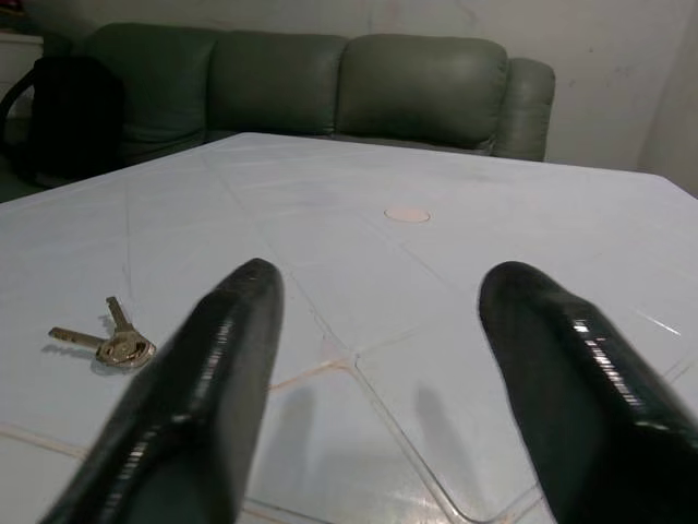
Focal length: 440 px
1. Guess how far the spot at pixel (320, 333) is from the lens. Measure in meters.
0.266 m.
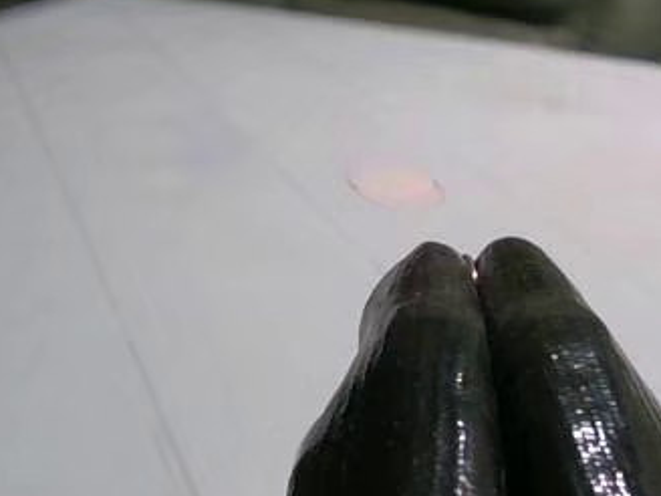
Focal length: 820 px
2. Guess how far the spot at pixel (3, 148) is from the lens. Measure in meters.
0.449 m.
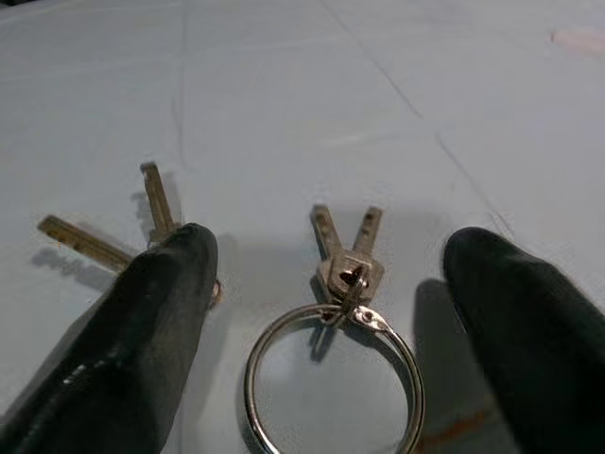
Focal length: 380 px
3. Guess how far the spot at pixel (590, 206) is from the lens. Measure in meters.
0.140 m.
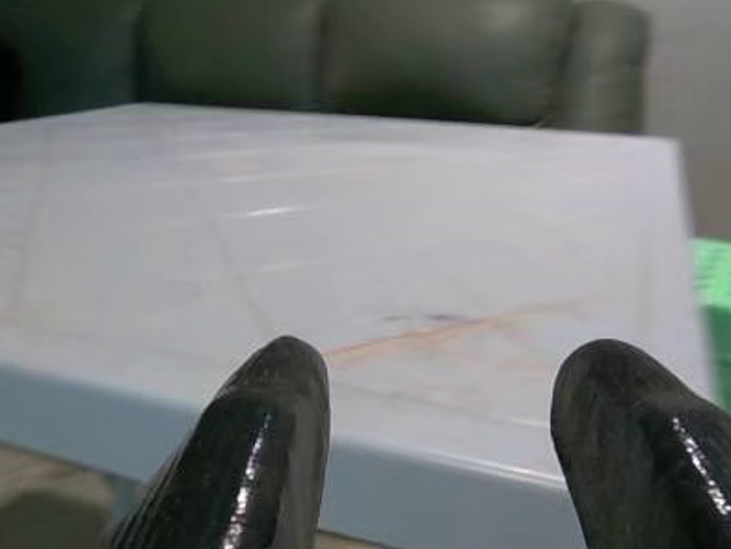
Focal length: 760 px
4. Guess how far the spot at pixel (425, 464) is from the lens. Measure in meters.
0.253 m.
